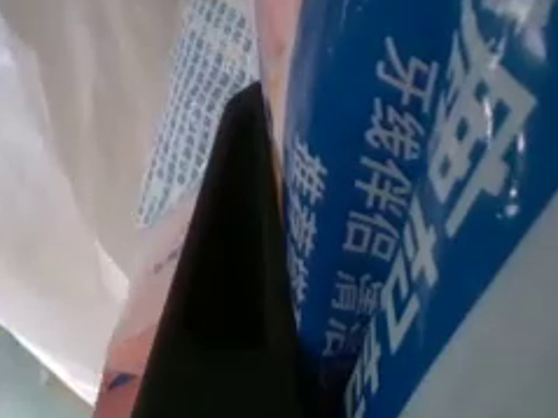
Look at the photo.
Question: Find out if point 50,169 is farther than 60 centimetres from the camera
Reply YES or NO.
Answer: NO.

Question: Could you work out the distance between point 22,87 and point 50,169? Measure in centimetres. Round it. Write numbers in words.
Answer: Three centimetres.

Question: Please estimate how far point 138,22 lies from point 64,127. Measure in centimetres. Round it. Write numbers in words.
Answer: Five centimetres.

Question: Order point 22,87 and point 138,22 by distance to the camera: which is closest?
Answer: Point 22,87.

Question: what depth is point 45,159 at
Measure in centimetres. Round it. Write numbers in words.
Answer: Twenty-five centimetres.

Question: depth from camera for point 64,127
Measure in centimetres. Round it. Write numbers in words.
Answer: Twenty-five centimetres.

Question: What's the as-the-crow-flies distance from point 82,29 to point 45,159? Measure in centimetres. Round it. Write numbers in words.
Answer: Five centimetres.

